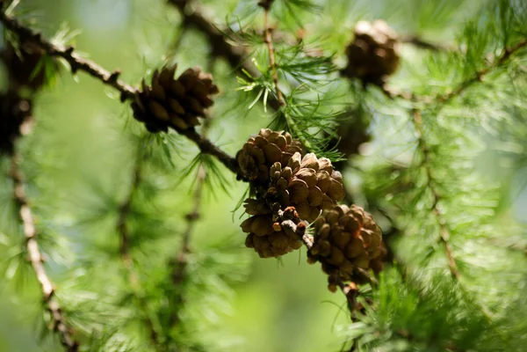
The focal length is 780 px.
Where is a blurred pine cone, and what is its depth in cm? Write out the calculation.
Location: (174, 99)
Opposite edges: (133, 114), (214, 84)
Apparent span = sqrt((214 - 133)**2 + (114 - 84)**2) = 86 px
True span ~ 2.9 cm
Distance from the camera = focal length * true span / apparent span = 780 * 2.9 / 86 = 26.3 cm
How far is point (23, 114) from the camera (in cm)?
35.3
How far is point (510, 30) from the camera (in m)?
0.291
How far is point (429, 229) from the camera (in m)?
0.311
